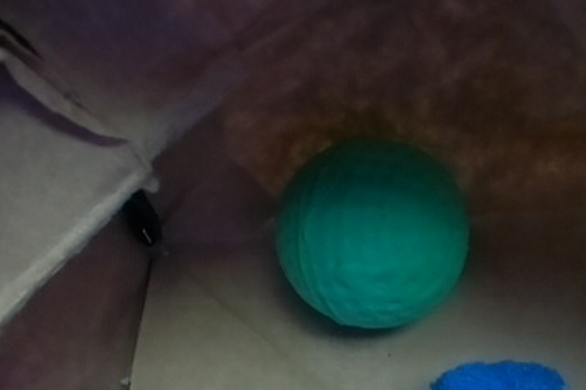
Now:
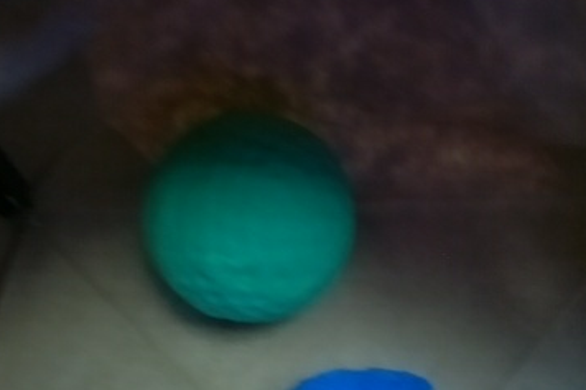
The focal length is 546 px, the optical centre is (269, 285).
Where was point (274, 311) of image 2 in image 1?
[404, 315]
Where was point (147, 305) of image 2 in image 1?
[275, 320]
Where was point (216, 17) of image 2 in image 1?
[336, 58]
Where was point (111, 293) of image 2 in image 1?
[241, 311]
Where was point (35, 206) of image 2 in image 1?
[166, 238]
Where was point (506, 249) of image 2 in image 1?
out of view
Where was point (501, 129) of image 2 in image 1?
out of view
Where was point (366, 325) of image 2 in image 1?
[482, 328]
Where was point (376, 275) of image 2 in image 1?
[487, 282]
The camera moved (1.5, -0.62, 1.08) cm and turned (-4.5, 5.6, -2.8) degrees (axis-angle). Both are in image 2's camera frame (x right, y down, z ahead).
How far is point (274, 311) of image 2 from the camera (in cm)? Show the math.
Same point in image 1: (404, 315)
Lens distortion: small
Corrected for the turn = (404, 315) rotated by (4.5, -5.6, 2.8) degrees = (348, 277)
Disparity in x = 348 − 274 = 74 px
Pixels from centre = 348 − 269 = 79 px
Depth = (focal length × move right − pixels from centre × move ahead) ÷ disparity = (546 × 1.5 − 79 × 1.08) ÷ 74 = (819 − 85.32) ÷ 74 = 733.68 ÷ 74 = 9.9 cm
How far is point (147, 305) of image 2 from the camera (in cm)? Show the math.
Same point in image 1: (275, 320)
Lens distortion: small
Corrected for the turn = (275, 320) rotated by (4.5, -5.6, 2.8) degrees = (221, 276)
Disparity in x = 221 − 147 = 74 px
Pixels from centre = 221 − 269 = -48 px
Depth = (focal length × move right − pixels from centre × move ahead) ÷ disparity = (546 × 1.5 − (-48) × 1.08) ÷ 74 = (819 − (-51.84)) ÷ 74 = 870.84 ÷ 74 = 11.8 cm
